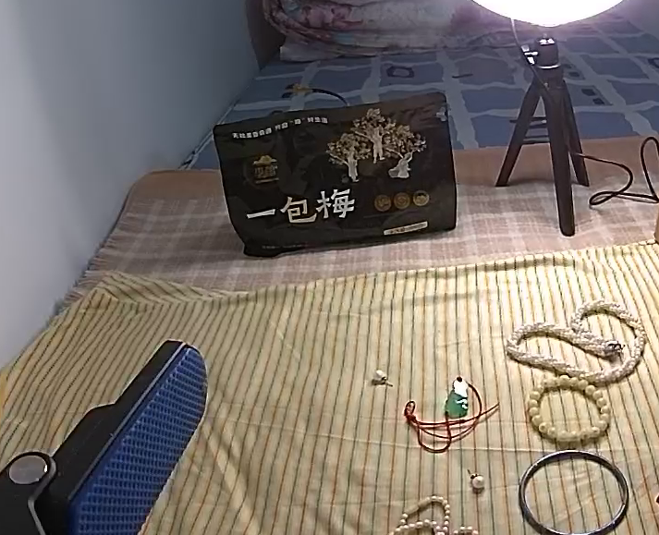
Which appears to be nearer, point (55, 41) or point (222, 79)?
point (55, 41)

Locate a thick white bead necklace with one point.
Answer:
(578, 341)

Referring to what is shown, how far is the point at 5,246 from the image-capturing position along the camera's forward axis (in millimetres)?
506

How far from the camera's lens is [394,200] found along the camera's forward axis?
58.6 centimetres

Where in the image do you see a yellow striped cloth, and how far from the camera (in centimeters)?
(268, 327), 51.5 centimeters

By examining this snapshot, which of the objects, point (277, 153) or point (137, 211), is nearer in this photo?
point (277, 153)

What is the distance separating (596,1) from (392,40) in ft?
2.721

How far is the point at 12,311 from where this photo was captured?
512mm

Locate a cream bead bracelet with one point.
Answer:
[570, 407]

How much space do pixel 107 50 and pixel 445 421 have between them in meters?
0.618

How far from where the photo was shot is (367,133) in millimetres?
555

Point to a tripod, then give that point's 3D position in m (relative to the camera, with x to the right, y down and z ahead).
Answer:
(548, 95), at (0.226, -0.178, 0.543)

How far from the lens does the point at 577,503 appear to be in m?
0.322

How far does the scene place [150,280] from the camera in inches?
23.15

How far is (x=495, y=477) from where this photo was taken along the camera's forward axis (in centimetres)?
35.4

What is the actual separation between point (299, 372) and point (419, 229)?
0.220 metres

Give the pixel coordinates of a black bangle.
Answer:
[573, 495]

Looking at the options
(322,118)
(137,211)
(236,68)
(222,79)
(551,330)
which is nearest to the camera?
(551,330)

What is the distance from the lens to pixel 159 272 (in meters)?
0.618

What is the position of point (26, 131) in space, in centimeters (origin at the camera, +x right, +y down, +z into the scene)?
(-33.0, -13.0, 53.7)

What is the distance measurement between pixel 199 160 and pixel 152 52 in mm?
190

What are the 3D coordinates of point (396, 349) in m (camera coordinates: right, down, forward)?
(0.055, 0.069, 0.473)
